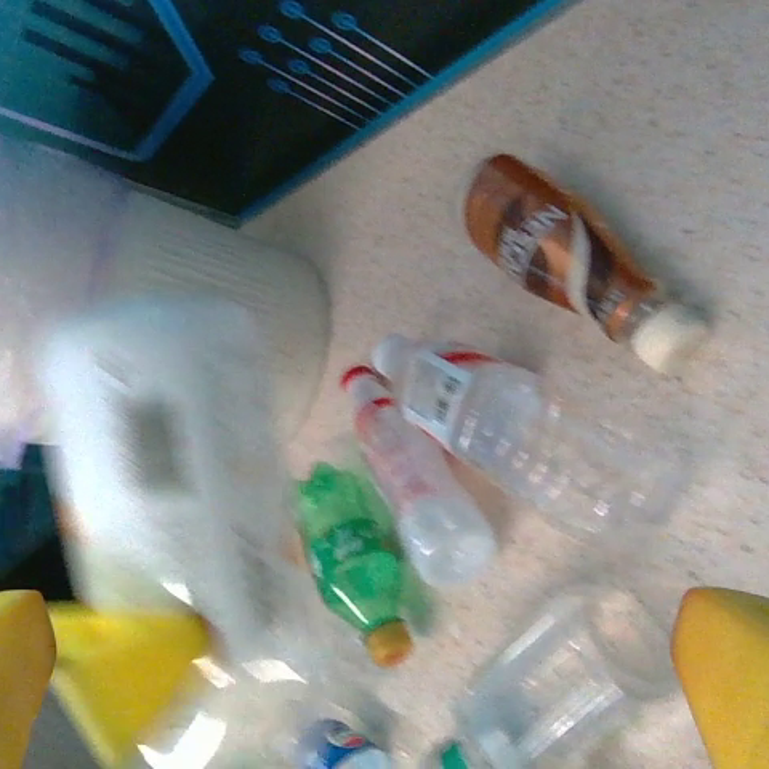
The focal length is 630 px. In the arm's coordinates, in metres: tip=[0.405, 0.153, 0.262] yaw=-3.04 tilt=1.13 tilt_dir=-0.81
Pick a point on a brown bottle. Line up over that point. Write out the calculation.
Brown bottle: at (529, 225)
Spot straight below the gripper: right of the image
Offset right in the image ≈ -0.096 m
Offset up in the image ≈ 0.199 m
Image right, in the arm's axes = (cos(yaw), sin(yaw)) = (cos(-3.04), sin(-3.04)) = (-0.995, -0.101)
Image up, in the arm's axes = (-sin(yaw), cos(yaw)) = (0.101, -0.995)
Move = offset right * image right + offset up * image up = -0.096 * (-0.995, -0.101) + 0.199 * (0.101, -0.995) = (0.116, -0.188) m
Target = tip + move = (0.405, 0.153) + (0.116, -0.188) = (0.521, -0.035) m
Length of the move = sqrt(0.116^2 + (-0.188)^2) = 0.221 m
Lined up already (within 0.02 m)? 0.221 >= 0.02, so no
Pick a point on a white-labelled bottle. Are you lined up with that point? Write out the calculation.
White-labelled bottle: at (447, 535)
Spot straight below the gripper: right of the image
Offset right in the image ≈ -0.181 m
Offset up in the image ≈ 0.043 m
Image right, in the arm's axes = (cos(yaw), sin(yaw)) = (cos(-3.04), sin(-3.04)) = (-0.995, -0.101)
Image up, in the arm's axes = (-sin(yaw), cos(yaw)) = (0.101, -0.995)
Move = offset right * image right + offset up * image up = -0.181 * (-0.995, -0.101) + 0.043 * (0.101, -0.995) = (0.184, -0.025) m
Target = tip + move = (0.405, 0.153) + (0.184, -0.025) = (0.589, 0.128) m
Length of the move = sqrt(0.184^2 + (-0.025)^2) = 0.186 m
Lined up (within 0.02 m)? 0.186 >= 0.02, so no
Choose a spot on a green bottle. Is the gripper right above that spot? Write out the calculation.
Green bottle: at (346, 527)
Spot straight below the gripper: right of the image
Offset right in the image ≈ -0.292 m
Offset up in the image ≈ 0.059 m
Image right, in the arm's axes = (cos(yaw), sin(yaw)) = (cos(-3.04), sin(-3.04)) = (-0.995, -0.101)
Image up, in the arm's axes = (-sin(yaw), cos(yaw)) = (0.101, -0.995)
Move = offset right * image right + offset up * image up = -0.292 * (-0.995, -0.101) + 0.059 * (0.101, -0.995) = (0.296, -0.029) m
Target = tip + move = (0.405, 0.153) + (0.296, -0.029) = (0.701, 0.124) m
Length of the move = sqrt(0.296^2 + (-0.029)^2) = 0.297 m
Lined up (within 0.02 m)? 0.297 >= 0.02, so no
